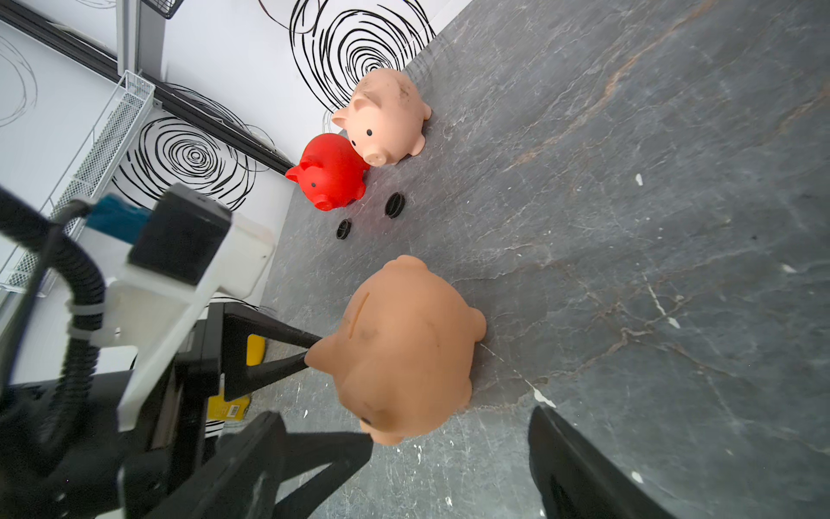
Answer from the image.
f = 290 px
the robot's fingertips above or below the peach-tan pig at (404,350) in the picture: below
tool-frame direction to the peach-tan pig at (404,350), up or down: down
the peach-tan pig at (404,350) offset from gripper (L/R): left 0.007 m
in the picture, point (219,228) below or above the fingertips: above
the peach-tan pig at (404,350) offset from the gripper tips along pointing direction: 0.074 m
